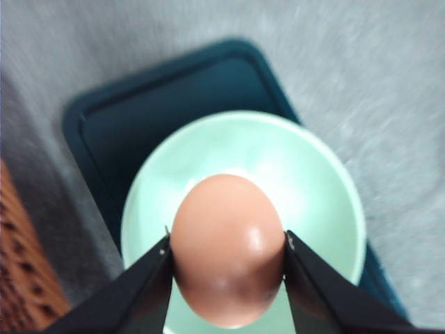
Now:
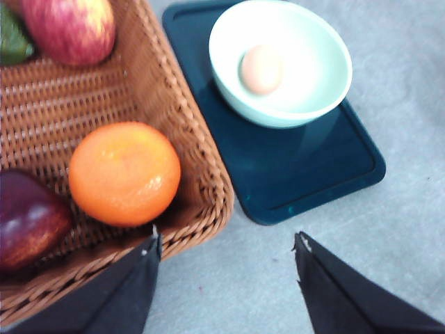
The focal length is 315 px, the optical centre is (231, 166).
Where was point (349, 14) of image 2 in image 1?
[357, 49]
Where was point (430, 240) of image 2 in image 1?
out of view
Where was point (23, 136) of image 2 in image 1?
out of view
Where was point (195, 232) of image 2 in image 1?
out of view
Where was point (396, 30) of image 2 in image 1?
[428, 63]
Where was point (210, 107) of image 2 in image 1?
hidden
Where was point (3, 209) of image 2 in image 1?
out of view
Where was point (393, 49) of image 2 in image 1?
[423, 100]
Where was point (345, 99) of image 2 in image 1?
hidden
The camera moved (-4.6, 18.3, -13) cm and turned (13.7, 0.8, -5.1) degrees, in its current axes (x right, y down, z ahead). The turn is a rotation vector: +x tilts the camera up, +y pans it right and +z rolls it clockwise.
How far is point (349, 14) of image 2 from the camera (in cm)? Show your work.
Match in image 1: (357, 49)
Lens distortion: small
Without the rotation = (357, 49) rotated by (-13.7, -0.8, 5.1) degrees = (352, 140)
Shift in y = 140 − 14 = 126 px
Pixels from centre = 140 − 166 = -26 px
Depth = (focal length × move down − pixels from centre × move ahead) ÷ shift = (315 × 18.3 − (-26) × (-13)) ÷ 126 = (5764.5 − 338) ÷ 126 = 5426.5 ÷ 126 = 43.1 cm
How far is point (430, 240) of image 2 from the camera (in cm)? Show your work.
Match in image 1: out of view, so can't triangulate
Depth ≈ 32.3 cm
